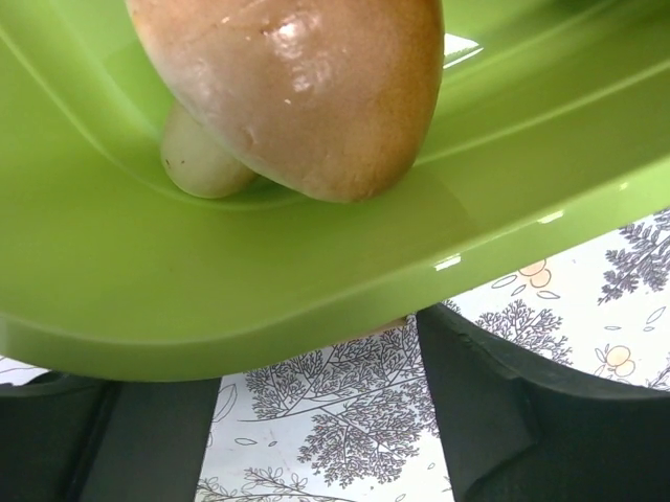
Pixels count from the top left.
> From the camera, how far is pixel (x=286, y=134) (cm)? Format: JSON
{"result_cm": 7.2}
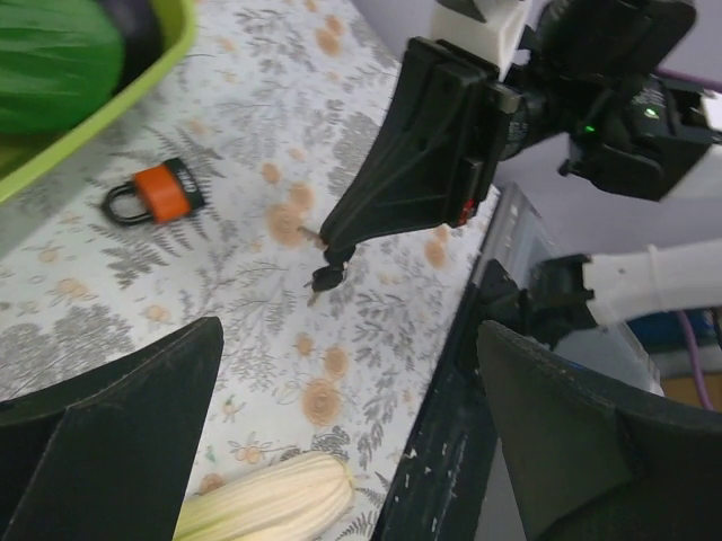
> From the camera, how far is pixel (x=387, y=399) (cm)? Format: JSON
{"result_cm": 45.1}
